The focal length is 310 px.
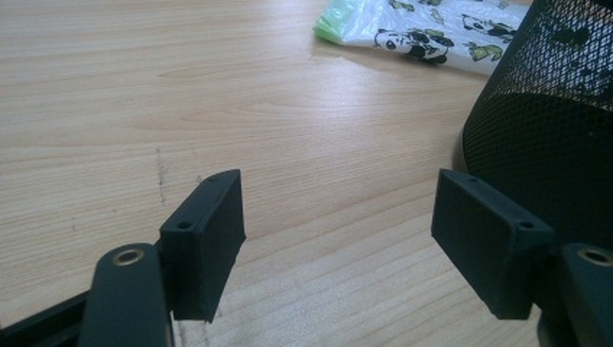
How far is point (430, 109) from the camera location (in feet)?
0.835

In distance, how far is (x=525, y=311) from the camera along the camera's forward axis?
72mm

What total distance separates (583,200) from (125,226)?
0.730 ft

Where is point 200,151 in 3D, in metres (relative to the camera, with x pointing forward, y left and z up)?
(0.195, 0.066, 0.014)

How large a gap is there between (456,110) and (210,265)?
247 millimetres

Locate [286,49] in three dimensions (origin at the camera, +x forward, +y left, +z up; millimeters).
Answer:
(286, 17, 112)

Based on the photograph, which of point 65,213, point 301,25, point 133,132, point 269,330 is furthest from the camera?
point 301,25

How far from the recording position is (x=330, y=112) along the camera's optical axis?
0.235 metres

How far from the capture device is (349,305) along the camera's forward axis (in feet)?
0.480

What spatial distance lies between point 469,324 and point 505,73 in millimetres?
141

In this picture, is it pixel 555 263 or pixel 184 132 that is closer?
pixel 555 263

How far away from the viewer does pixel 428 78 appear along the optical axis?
285mm

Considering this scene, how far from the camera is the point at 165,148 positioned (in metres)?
0.194

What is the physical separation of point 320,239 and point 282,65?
16.4cm

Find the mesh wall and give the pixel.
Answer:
(550, 130)

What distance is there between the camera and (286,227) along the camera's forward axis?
0.169 meters

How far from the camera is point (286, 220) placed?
0.563 feet
